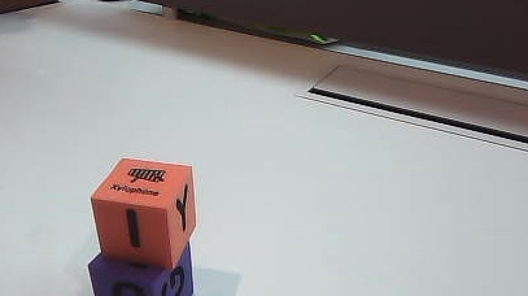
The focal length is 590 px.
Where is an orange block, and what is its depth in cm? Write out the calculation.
Location: (144, 203)
Opposite edges: (137, 263), (149, 161)
Size in the image = sqrt((149 - 137)**2 + (263 - 161)**2) = 103 px
Actual size ~ 6.8 cm
Distance from the camera = focal length * actual size / size in the image = 590 * 6.8 / 103 = 39.0 cm
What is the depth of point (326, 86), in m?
0.736
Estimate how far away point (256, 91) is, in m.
0.728
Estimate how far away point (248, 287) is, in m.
0.445
